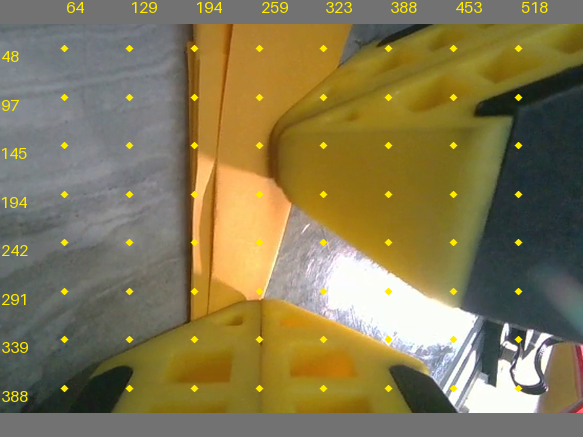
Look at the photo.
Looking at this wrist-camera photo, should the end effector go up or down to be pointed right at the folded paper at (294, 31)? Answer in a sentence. That's a move up.
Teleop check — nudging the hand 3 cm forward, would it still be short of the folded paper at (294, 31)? no
